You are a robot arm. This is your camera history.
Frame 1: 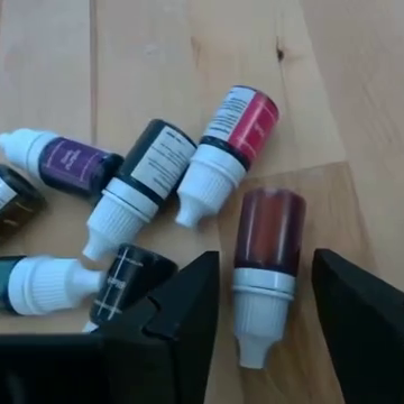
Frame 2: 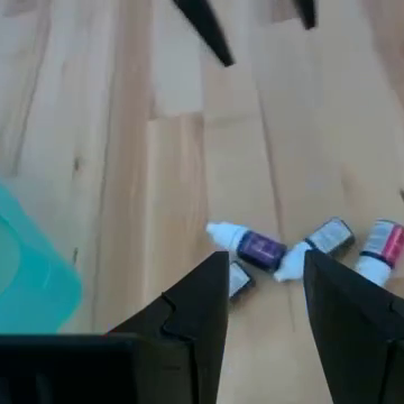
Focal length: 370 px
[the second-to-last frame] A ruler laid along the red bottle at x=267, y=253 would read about 49 millimetres.
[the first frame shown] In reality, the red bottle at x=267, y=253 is 17 millimetres wide.
